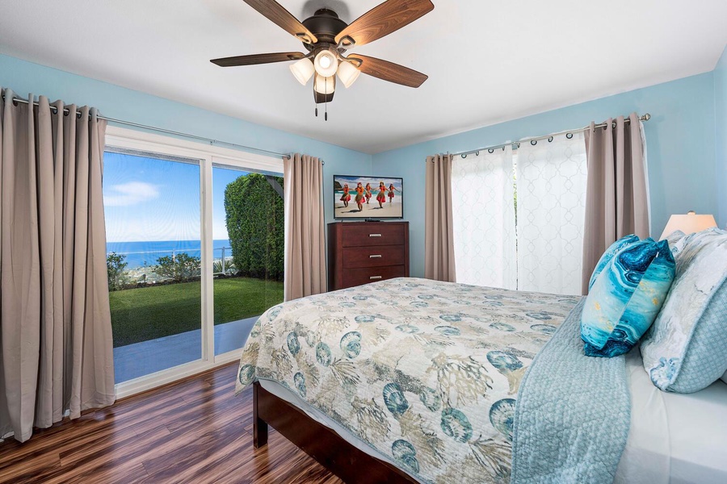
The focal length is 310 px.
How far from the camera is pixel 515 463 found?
0.84 meters

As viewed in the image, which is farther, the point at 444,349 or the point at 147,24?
the point at 147,24

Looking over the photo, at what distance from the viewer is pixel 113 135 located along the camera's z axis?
242 centimetres

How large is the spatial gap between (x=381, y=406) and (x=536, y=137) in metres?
2.99

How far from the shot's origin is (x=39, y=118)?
2004 mm

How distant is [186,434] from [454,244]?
9.94 ft

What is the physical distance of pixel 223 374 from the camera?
289 cm

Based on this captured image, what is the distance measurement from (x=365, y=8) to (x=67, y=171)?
7.36ft

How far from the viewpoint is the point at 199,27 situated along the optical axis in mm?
1784

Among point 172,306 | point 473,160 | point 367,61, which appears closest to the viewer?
point 367,61

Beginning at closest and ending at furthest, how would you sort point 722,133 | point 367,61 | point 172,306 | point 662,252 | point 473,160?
1. point 662,252
2. point 367,61
3. point 722,133
4. point 172,306
5. point 473,160

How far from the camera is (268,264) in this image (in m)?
3.61

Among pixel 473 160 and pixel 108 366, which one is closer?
pixel 108 366

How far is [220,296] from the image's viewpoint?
10.5 ft

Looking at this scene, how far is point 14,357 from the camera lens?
194 centimetres

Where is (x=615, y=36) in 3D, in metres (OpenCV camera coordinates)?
(1.54, -1.26, 1.89)

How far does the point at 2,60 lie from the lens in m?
2.00

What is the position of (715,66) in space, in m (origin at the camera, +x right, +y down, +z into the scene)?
(2.55, -1.27, 2.24)

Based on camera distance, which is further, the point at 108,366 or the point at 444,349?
the point at 108,366

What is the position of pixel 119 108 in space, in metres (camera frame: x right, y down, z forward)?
(-1.93, -1.06, 2.46)

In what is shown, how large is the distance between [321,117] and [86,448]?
309 cm

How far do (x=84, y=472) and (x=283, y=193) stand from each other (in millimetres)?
2731

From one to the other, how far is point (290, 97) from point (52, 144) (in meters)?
1.70
